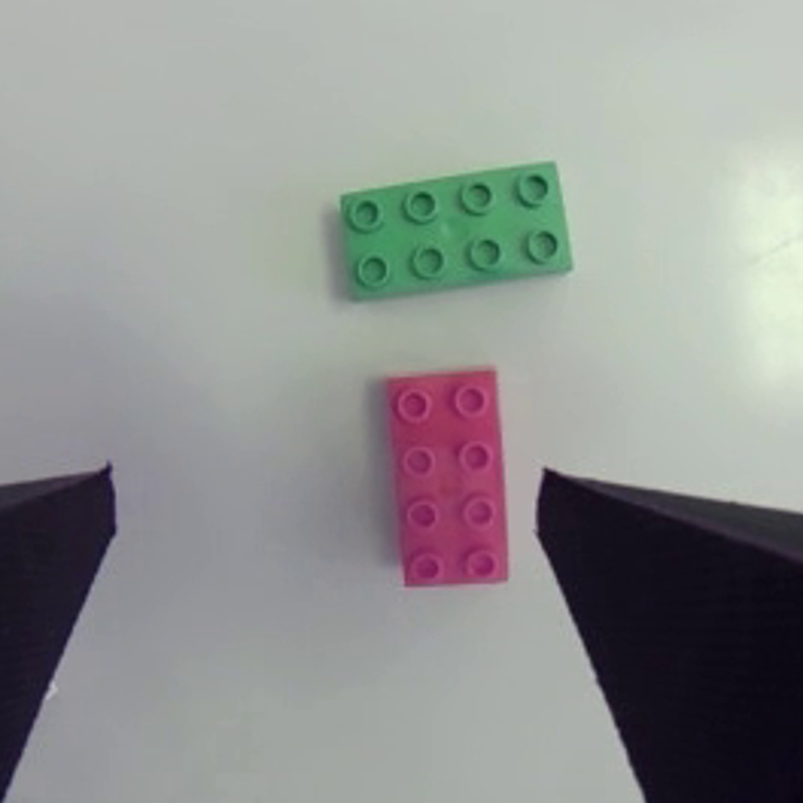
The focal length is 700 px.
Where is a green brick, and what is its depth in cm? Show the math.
Pixel: (451, 232)
Opposite edges: (345, 247), (565, 216)
Size in pixels = sqrt((565 - 345)**2 + (247 - 216)**2) = 222 px
Actual size ~ 6.3 cm
Depth = focal length * actual size / size in pixels = 700 * 6.3 / 222 = 19.9 cm
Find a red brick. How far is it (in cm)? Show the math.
Pixel: (448, 476)
Opposite edges: (393, 483), (502, 474)
Size in pixels = sqrt((502 - 393)**2 + (483 - 474)**2) = 109 px
Actual size ~ 3.1 cm
Depth = focal length * actual size / size in pixels = 700 * 3.1 / 109 = 19.9 cm
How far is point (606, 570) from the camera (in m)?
0.089
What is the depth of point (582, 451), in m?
0.199
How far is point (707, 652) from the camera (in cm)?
6.3
